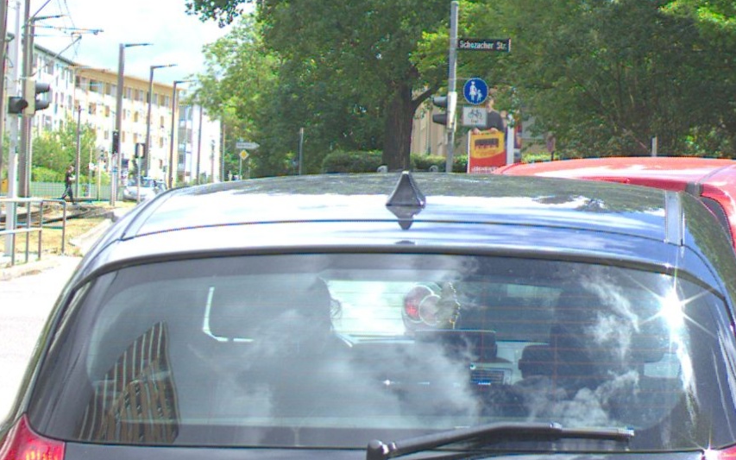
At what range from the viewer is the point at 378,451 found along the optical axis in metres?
4.64

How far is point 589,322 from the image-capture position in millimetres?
4978

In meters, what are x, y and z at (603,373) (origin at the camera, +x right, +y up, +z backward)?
(0.49, -0.29, -6.10)

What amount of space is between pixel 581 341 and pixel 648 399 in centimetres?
91

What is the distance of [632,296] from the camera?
493cm

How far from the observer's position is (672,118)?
5095cm

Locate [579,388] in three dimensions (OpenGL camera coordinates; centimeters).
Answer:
(38, -28, -525)

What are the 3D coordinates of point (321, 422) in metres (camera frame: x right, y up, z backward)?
(-0.08, -0.34, -5.21)

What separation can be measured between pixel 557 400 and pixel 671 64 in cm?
4567

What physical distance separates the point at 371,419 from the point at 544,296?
19.1 inches

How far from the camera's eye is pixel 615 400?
516 centimetres

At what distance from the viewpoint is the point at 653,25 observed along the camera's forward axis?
4937cm

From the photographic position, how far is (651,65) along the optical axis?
174 feet

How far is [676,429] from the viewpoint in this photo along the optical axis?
4.92 metres

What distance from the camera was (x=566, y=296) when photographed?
194 inches
